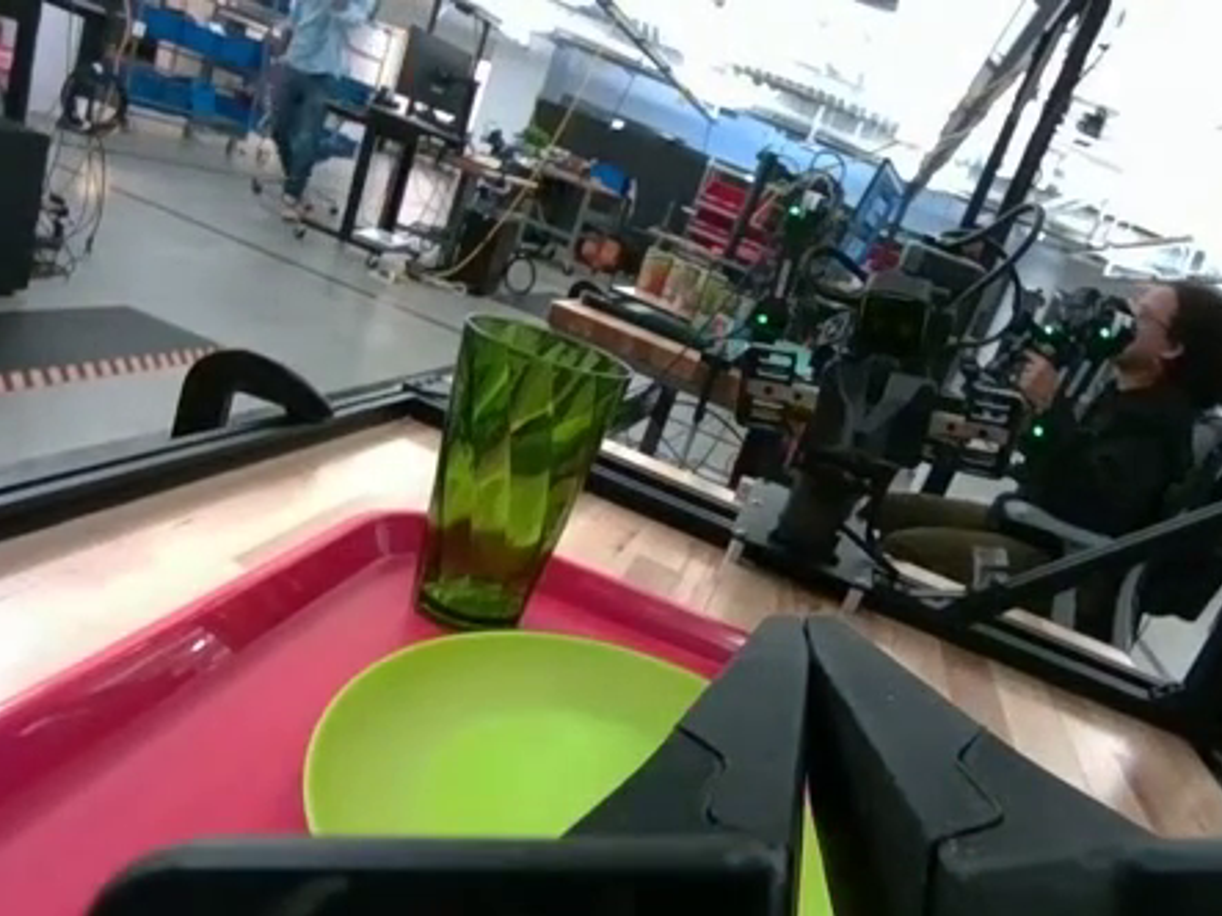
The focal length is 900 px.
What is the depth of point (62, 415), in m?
2.43
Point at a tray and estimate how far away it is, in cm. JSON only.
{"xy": [144, 757], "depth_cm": 32.0}
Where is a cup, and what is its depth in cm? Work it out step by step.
Pixel: (536, 398)
Opposite edges: (440, 461), (576, 496)
Span in the image = √((576 - 440)² + (496 - 461)²) = 140 px
True span ≈ 7.1 cm
Depth = focal length × true span / span in the image = 900 × 7.1 / 140 = 45.6 cm
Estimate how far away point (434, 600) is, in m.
0.47
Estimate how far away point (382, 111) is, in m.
5.32
